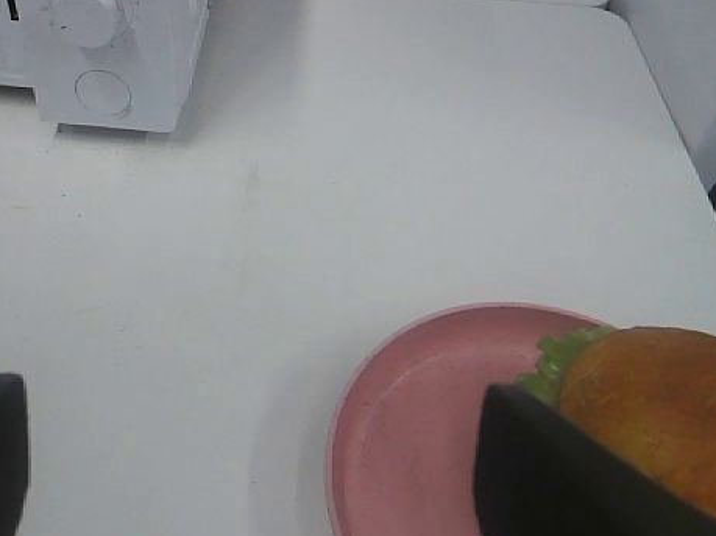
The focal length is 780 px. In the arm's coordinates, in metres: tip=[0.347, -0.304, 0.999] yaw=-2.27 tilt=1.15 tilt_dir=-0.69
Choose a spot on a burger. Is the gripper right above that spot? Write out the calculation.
Burger: pixel (674, 407)
Going straight down, the gripper lands: below the picture
Error right in the picture ≈ 0.153 m
Error up in the picture ≈ 0.093 m
Picture right, in the arm's axes = (cos(yaw), sin(yaw)) = (cos(-2.27), sin(-2.27)) = (-0.644, -0.765)
Picture up, in the arm's axes = (-sin(yaw), cos(yaw)) = (0.765, -0.644)
Move = error right × picture right + error up × picture up = 0.153 × (-0.644, -0.765) + 0.093 × (0.765, -0.644) = (-0.027, -0.177) m
New position = tip + move = (0.347, -0.304) + (-0.027, -0.177) = (0.320, -0.481) m
Length of the move = √((-0.027)² + (-0.177)²) = 0.179 m
Lined up (within 0.02 m)? 0.179 ≥ 0.02, so no
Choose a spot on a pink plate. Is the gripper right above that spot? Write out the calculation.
Pink plate: pixel (417, 454)
Going straight down, the gripper lands: below the picture
Error right in the picture ≈ 0.076 m
Error up in the picture ≈ 0.125 m
Picture right, in the arm's axes = (cos(yaw), sin(yaw)) = (cos(-2.27), sin(-2.27)) = (-0.644, -0.765)
Picture up, in the arm's axes = (-sin(yaw), cos(yaw)) = (0.765, -0.644)
Move = error right × picture right + error up × picture up = 0.076 × (-0.644, -0.765) + 0.125 × (0.765, -0.644) = (0.047, -0.139) m
New position = tip + move = (0.347, -0.304) + (0.047, -0.139) = (0.394, -0.443) m
Length of the move = √(0.047² + (-0.139)²) = 0.147 m
Lined up (within 0.02 m)? 0.147 ≥ 0.02, so no
